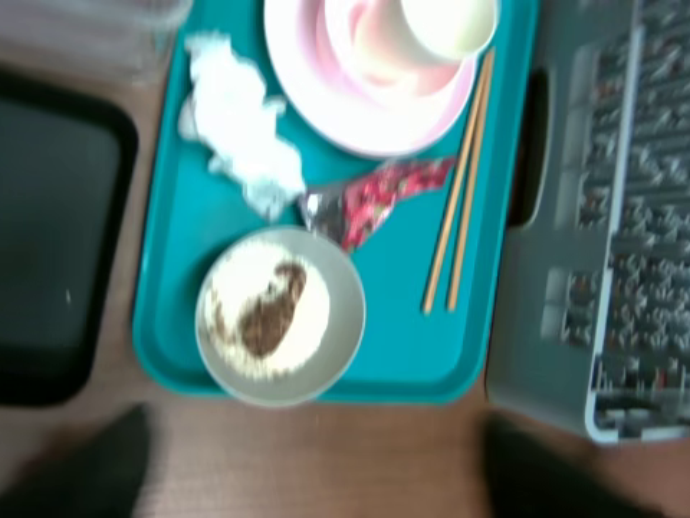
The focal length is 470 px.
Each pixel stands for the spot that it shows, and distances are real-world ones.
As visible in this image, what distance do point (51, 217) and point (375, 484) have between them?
13.07 inches

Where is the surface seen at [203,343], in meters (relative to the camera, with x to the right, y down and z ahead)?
(-0.092, 0.054, 0.297)

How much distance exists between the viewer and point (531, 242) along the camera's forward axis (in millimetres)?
429

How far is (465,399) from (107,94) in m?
0.390

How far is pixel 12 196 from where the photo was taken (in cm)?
27.6

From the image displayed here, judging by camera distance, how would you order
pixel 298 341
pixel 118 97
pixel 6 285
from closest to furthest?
pixel 6 285
pixel 118 97
pixel 298 341

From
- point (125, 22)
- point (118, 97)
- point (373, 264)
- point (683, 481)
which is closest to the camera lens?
point (125, 22)

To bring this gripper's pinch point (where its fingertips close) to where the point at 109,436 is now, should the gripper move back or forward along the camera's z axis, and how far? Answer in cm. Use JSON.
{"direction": "back", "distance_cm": 2.1}

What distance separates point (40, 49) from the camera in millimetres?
280

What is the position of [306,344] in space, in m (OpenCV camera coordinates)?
(-0.029, 0.064, 0.351)

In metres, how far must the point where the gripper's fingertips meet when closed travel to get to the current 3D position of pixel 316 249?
0.242

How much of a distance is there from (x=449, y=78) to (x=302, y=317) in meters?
0.211

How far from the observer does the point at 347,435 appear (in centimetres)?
39.2

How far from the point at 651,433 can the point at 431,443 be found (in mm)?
182

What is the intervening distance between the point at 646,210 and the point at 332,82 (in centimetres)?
37.6

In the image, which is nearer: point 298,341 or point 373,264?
point 298,341

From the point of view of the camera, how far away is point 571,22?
42.0 cm

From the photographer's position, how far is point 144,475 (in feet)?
0.291

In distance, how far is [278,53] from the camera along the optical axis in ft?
1.072

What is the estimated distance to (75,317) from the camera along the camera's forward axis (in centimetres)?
29.6

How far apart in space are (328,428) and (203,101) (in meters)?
0.268

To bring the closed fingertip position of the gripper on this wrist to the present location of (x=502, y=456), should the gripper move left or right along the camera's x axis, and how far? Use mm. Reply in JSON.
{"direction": "right", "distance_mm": 35}

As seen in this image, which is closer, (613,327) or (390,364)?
(390,364)

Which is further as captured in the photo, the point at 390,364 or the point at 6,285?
the point at 390,364

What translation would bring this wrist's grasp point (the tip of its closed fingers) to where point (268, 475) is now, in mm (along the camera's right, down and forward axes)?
(-54, 136, 268)

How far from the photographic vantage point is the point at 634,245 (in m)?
0.508

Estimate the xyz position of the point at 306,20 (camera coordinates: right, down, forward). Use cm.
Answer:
(-2.9, -17.8, 34.7)
